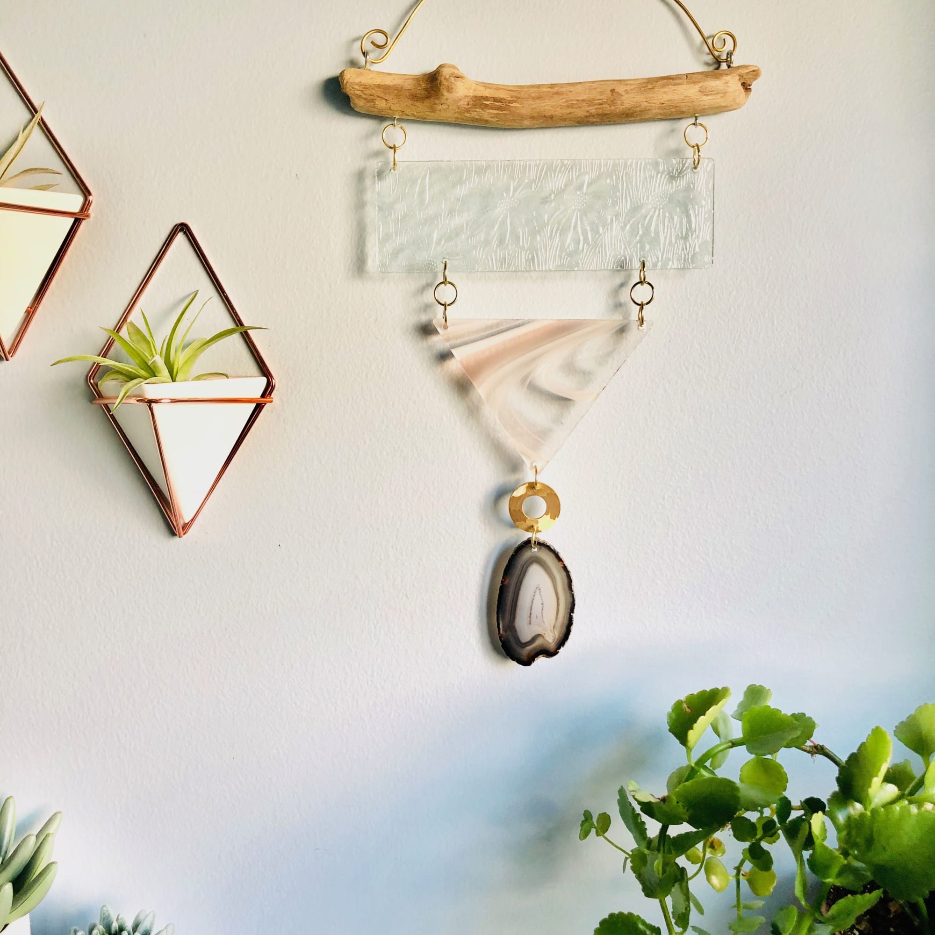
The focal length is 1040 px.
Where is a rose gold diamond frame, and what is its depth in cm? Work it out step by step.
Position in the image: (104, 402)
Edges: (175, 531), (183, 222)
Span in pixels = √((183 − 175)² + (531 − 222)²) = 309 px
Physical span ≈ 18.3 cm
Depth = focal length × physical span / span in pixels = 1040 × 18.3 / 309 = 61.6 cm
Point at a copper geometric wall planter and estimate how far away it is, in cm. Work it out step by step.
Position in the image: (185, 414)
Edges: (179, 535), (190, 229)
Span in pixels = √((190 − 179)² + (535 − 229)²) = 306 px
Physical span ≈ 17.6 cm
Depth = focal length × physical span / span in pixels = 1040 × 17.6 / 306 = 59.8 cm
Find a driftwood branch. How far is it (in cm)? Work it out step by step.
Position in the image: (545, 98)
Edges: (347, 94), (747, 94)
Span in pixels = 747 − 347 = 400 px
Physical span ≈ 22.9 cm
Depth = focal length × physical span / span in pixels = 1040 × 22.9 / 400 = 59.5 cm
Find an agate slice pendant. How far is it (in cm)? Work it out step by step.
Position in the image: (534, 583)
Edges: (530, 664), (535, 469)
Span in pixels = √((535 − 530)² + (664 − 469)²) = 195 px
Physical span ≈ 11.5 cm
Depth = focal length × physical span / span in pixels = 1040 × 11.5 / 195 = 61.3 cm
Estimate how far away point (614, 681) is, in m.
0.63
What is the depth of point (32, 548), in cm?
62.6
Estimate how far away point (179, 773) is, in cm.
62.9
